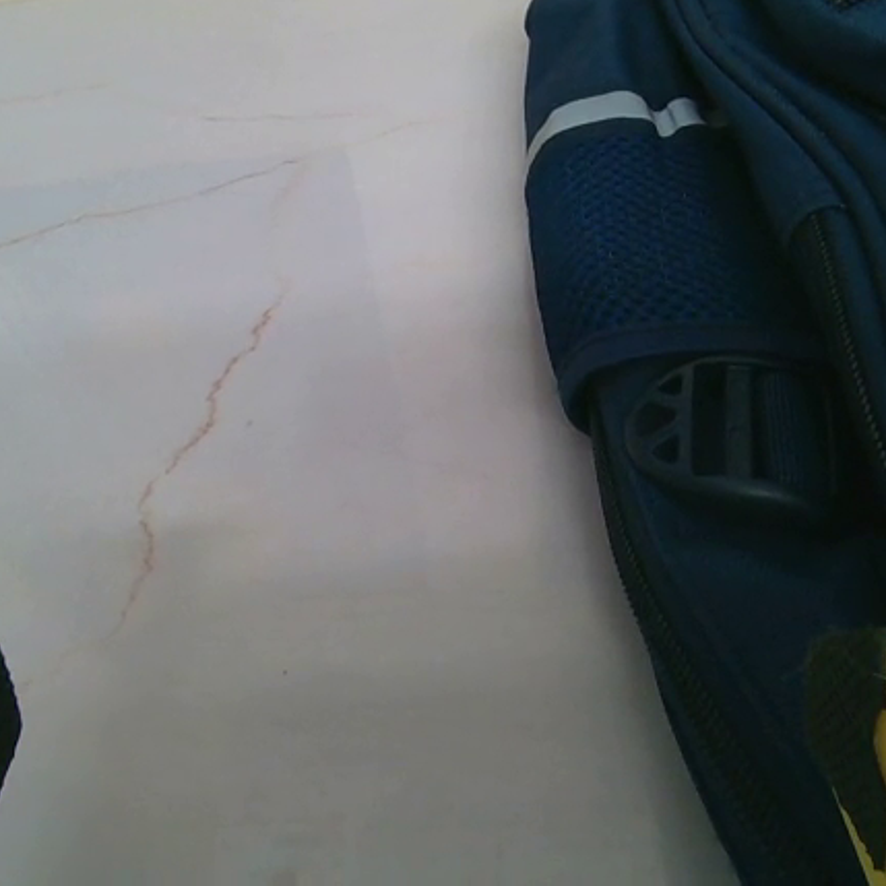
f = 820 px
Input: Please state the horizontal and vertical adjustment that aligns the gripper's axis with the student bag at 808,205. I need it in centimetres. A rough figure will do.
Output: 7 centimetres right; 4 centimetres up.
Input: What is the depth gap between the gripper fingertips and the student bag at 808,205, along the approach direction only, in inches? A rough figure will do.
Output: 3 inches.
